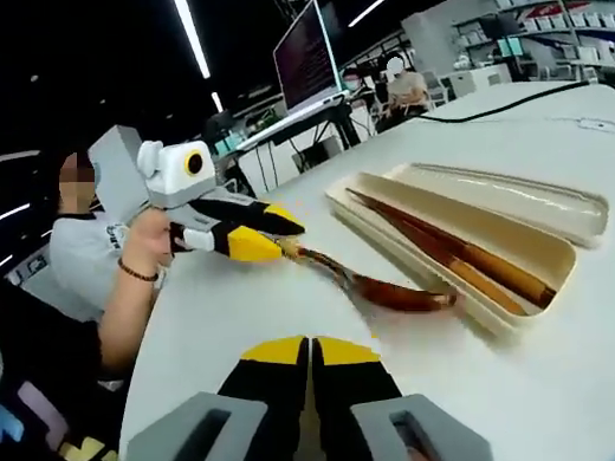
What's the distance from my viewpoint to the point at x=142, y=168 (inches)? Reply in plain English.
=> The point at x=142, y=168 has a depth from the camera of 9.0 in.
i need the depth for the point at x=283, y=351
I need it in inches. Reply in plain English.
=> The camera is separated from the point at x=283, y=351 by 3.6 in.
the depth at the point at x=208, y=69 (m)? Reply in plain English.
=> The point at x=208, y=69 appears at a camera distance of 3.567 m.
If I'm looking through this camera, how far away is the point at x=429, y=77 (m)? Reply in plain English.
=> The z-distance from the camera to the point at x=429, y=77 is 2.723 m.
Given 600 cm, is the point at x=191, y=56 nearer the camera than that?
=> yes
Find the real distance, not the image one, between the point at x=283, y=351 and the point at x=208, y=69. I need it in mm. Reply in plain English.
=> The 3D distance between the point at x=283, y=351 and the point at x=208, y=69 comes to 4900 mm.
